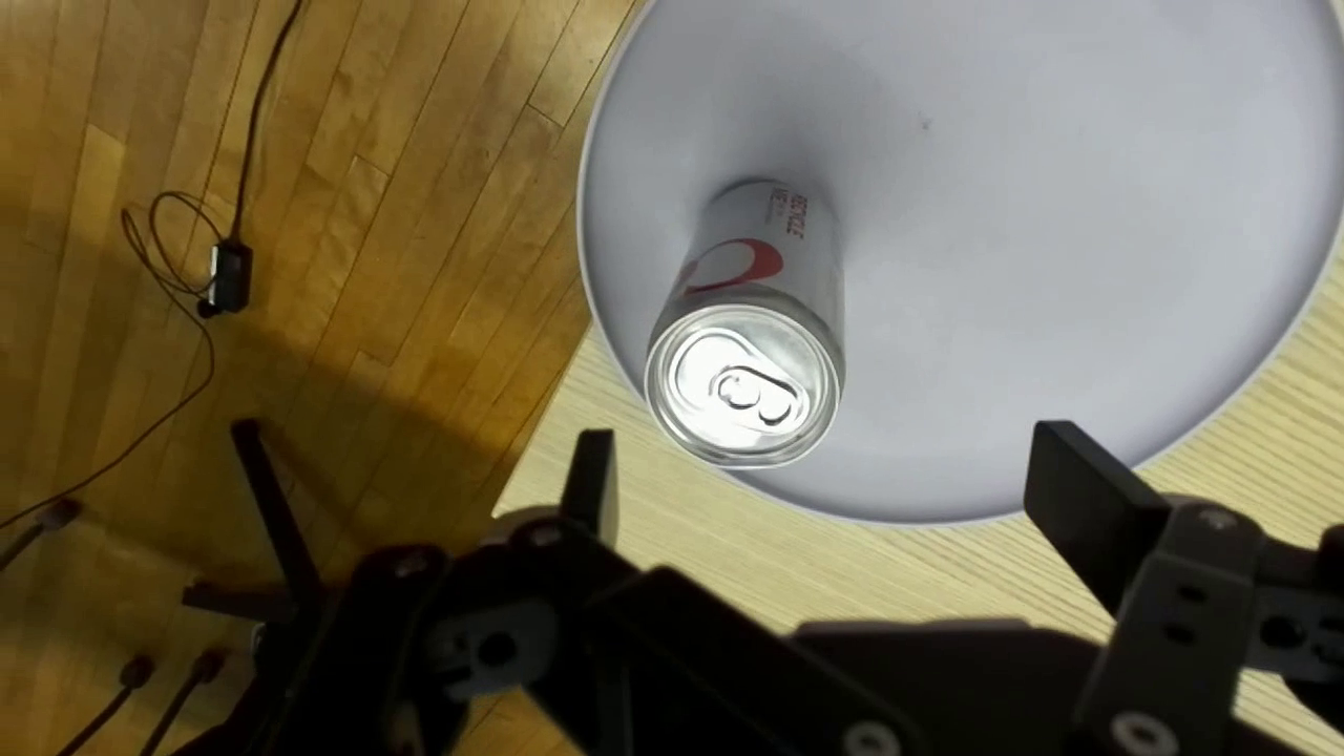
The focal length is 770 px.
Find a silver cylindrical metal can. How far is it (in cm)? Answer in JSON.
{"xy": [743, 365], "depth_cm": 21.0}
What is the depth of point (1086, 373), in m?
0.31
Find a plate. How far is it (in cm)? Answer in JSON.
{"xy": [1071, 155], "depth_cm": 26.6}
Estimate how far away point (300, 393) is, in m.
1.42
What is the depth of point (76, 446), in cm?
159.1
